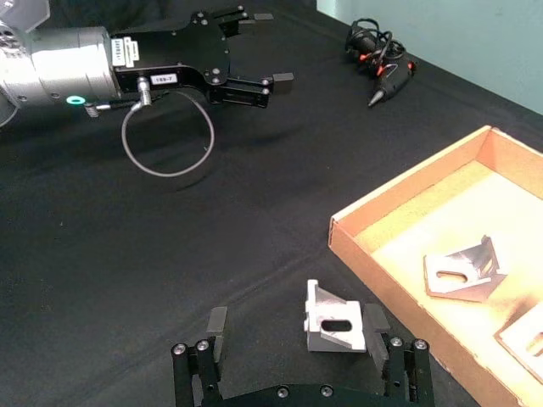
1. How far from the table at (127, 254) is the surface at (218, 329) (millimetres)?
179
